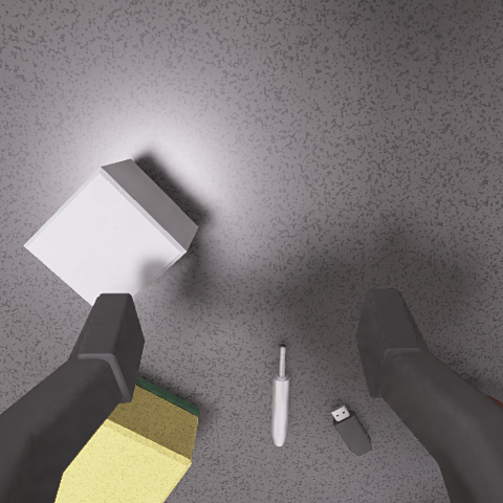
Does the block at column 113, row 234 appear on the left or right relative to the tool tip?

Left.

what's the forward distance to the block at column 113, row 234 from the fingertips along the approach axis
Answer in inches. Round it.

1 in.

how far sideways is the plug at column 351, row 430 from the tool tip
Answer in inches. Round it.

Right 2 in.

